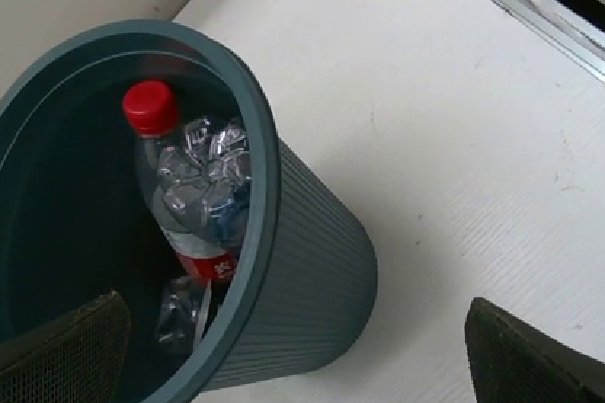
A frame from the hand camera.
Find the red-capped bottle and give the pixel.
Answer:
(151,109)
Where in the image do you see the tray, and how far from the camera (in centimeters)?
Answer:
Not visible.
